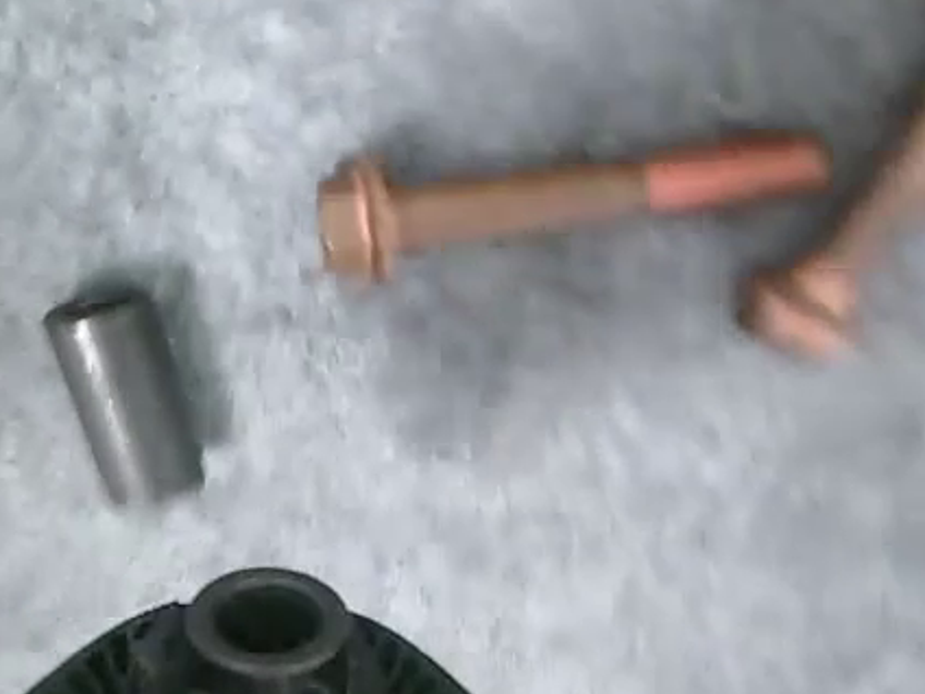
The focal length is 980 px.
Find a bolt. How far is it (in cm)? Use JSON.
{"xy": [376, 221], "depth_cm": 14.1}
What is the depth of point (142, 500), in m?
0.165
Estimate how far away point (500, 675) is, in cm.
20.4
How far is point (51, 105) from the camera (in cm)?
14.8
